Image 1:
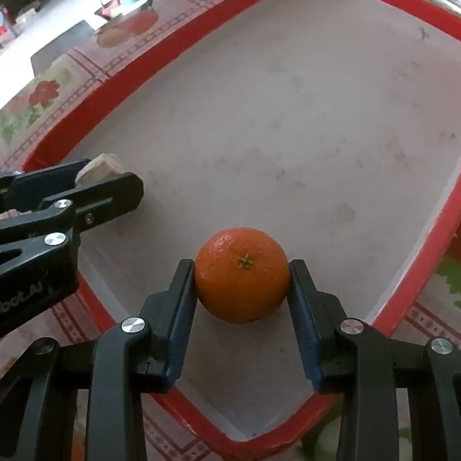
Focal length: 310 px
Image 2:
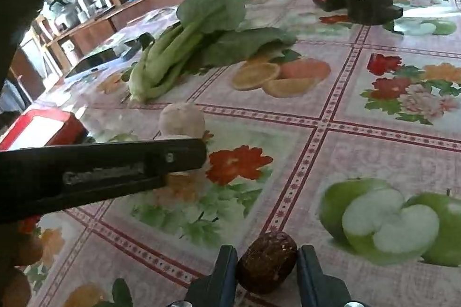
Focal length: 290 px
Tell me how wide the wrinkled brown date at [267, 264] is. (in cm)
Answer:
roughly 2.0 centimeters
